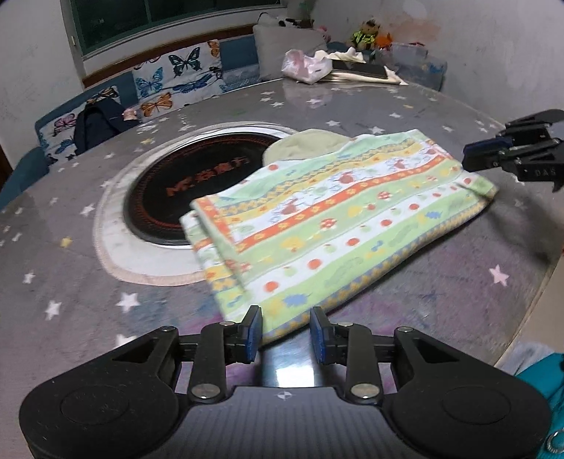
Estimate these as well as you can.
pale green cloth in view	true
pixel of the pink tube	not found
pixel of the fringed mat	not visible
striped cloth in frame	true
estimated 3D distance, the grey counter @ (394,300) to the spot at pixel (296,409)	15.9 cm
